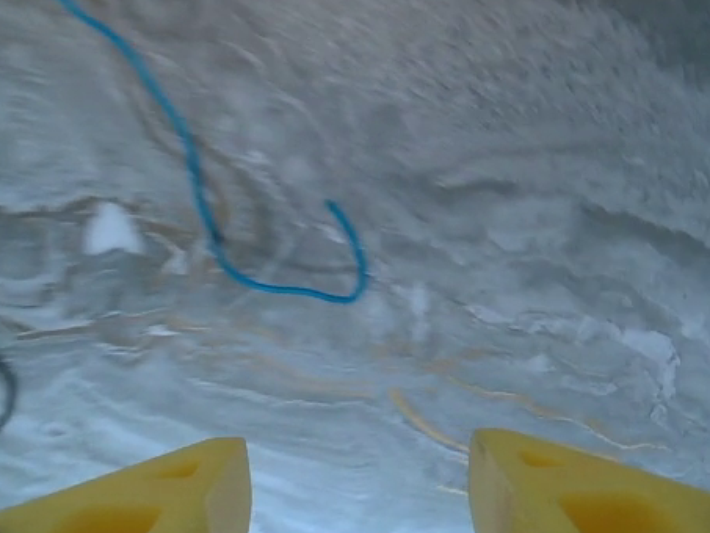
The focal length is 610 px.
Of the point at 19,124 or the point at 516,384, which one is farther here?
the point at 19,124

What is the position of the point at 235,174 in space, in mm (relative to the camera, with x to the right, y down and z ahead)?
(-37, -28, 188)

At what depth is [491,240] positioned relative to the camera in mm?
167

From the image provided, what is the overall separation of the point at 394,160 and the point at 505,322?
0.179ft

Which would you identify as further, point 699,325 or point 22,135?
point 22,135

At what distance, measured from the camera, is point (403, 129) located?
0.567 ft

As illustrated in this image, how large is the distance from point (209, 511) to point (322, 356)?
10.8cm

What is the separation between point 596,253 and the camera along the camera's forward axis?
16.0 cm

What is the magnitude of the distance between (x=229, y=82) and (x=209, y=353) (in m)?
0.085

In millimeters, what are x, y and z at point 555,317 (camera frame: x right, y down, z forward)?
(53, 13, 163)

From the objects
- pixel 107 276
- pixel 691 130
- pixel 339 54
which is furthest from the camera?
pixel 107 276

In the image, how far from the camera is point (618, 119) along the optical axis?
15.7 centimetres

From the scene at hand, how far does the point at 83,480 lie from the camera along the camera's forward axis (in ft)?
0.681

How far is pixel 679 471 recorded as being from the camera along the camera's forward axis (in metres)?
0.156

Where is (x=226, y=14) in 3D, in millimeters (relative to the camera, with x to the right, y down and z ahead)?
(-40, -79, 187)

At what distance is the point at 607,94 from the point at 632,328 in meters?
0.061

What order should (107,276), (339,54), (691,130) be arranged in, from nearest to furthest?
(691,130), (339,54), (107,276)

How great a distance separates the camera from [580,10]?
158mm

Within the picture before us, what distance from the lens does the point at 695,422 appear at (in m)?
0.155

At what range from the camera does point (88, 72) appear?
0.202m

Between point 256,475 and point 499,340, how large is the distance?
8.5cm

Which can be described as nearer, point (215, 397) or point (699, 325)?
point (699, 325)

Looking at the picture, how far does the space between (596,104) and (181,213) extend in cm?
12.7
